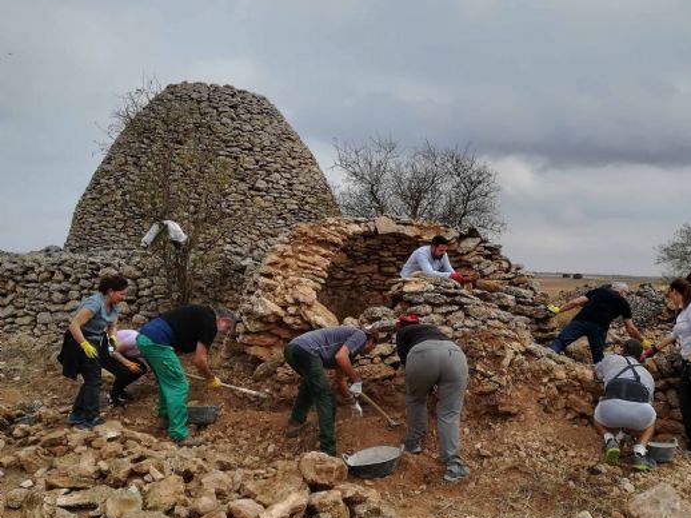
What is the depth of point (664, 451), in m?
4.883
